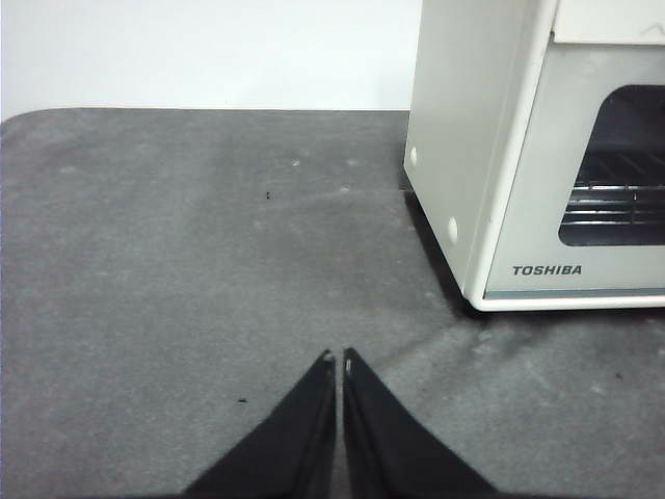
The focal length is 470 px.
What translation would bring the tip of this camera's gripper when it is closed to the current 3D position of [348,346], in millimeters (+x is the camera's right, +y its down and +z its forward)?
(4, 31, 171)

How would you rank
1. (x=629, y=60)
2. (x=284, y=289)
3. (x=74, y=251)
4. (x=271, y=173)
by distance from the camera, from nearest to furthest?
(x=629, y=60), (x=284, y=289), (x=74, y=251), (x=271, y=173)

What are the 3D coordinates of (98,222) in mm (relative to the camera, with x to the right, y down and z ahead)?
(-212, -24, 415)

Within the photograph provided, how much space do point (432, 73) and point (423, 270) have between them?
147 mm

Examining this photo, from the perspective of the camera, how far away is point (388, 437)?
78mm

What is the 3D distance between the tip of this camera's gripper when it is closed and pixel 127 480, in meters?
0.157

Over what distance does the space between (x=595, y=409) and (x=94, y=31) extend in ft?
2.307

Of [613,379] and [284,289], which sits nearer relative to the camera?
[613,379]

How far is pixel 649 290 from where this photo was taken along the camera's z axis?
30.0 cm

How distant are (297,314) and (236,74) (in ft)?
1.554

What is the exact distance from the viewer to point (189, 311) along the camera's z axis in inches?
12.53

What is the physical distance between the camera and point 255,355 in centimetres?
28.6

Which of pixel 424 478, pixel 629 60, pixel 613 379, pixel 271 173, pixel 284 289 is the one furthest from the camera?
pixel 271 173

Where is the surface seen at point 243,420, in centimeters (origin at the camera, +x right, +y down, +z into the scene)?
(-5.0, 8.9, 24.7)

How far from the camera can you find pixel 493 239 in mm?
261

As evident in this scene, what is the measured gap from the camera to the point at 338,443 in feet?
0.774

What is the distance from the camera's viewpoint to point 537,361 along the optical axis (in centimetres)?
28.8

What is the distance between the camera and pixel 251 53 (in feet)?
2.156

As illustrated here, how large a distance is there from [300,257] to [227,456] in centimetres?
30.5

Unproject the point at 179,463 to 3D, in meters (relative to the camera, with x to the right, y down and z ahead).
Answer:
(-0.077, 0.101, 0.225)

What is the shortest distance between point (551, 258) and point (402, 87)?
0.491m

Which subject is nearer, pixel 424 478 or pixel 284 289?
pixel 424 478

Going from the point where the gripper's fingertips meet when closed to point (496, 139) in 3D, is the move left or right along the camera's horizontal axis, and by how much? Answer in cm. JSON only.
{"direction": "right", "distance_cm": 7.7}

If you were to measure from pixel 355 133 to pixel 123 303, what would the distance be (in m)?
0.394

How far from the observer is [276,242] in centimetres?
39.6

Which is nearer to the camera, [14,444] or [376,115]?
[14,444]

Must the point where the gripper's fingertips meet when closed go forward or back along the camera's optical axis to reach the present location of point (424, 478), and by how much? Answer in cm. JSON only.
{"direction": "back", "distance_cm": 5.6}
